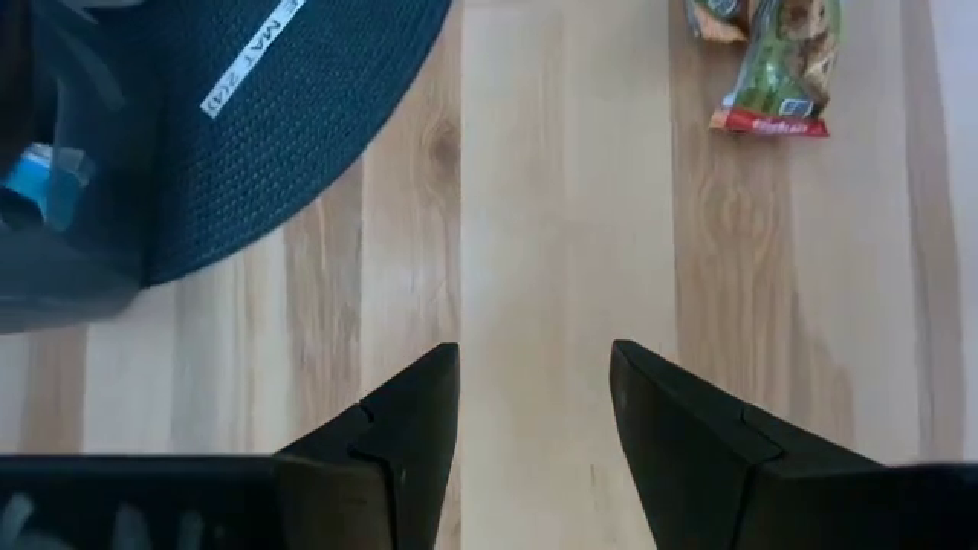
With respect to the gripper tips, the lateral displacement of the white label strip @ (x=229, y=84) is 0.129 m left.
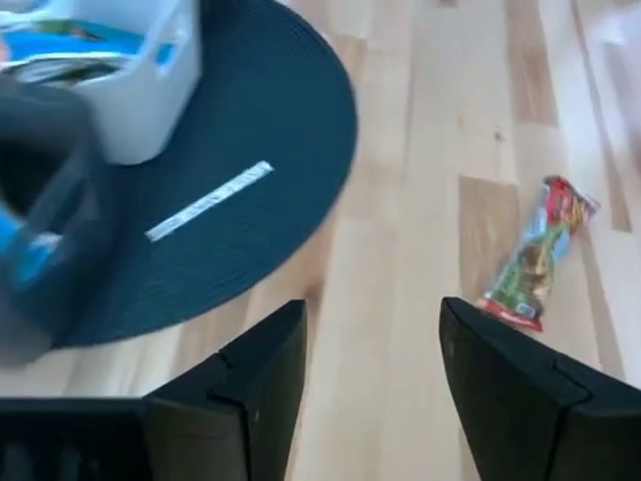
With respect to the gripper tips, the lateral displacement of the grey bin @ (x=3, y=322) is 0.163 m left.
